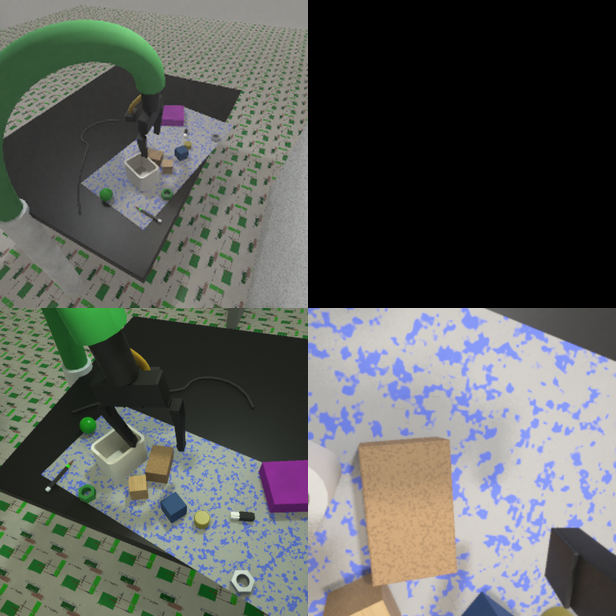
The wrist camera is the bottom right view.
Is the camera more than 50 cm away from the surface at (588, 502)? No.
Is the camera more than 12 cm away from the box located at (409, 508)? Yes.
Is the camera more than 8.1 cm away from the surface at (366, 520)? Yes.
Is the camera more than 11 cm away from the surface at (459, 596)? Yes.
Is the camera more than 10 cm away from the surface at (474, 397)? Yes.
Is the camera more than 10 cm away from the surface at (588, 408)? Yes.
